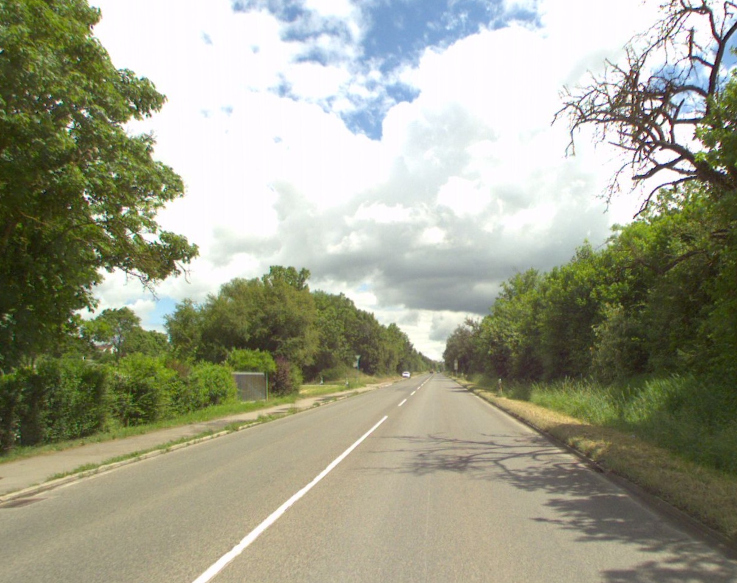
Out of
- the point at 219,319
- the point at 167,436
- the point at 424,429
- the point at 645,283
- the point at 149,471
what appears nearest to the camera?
the point at 149,471

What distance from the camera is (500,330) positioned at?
138 feet

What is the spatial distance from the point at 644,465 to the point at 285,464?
19.2 ft

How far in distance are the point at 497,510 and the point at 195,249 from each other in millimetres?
13577

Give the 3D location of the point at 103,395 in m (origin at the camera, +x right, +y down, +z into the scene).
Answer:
(-7.57, 3.04, 17.74)

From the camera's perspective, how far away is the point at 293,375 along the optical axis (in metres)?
38.1

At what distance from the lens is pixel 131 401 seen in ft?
63.7

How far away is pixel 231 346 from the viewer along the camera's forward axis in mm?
38496

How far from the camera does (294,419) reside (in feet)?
69.9

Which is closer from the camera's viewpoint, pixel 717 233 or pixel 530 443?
pixel 717 233

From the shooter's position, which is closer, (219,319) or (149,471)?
(149,471)

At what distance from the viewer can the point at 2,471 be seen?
426 inches

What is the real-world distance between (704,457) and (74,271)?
44.5ft

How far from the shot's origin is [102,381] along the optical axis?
17.8m

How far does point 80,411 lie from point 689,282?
60.5ft

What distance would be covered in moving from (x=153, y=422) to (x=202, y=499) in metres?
14.0

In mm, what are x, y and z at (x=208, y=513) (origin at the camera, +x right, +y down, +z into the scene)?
(-1798, 2516, 6711)

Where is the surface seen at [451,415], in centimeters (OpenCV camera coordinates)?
(290, 418, 1957)

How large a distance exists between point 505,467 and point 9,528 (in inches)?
256

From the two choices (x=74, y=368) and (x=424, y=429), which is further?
(x=74, y=368)

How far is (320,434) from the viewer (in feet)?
49.6

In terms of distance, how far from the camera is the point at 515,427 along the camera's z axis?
1515 cm

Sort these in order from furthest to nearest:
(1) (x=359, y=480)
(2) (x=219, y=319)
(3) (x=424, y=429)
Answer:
1. (2) (x=219, y=319)
2. (3) (x=424, y=429)
3. (1) (x=359, y=480)
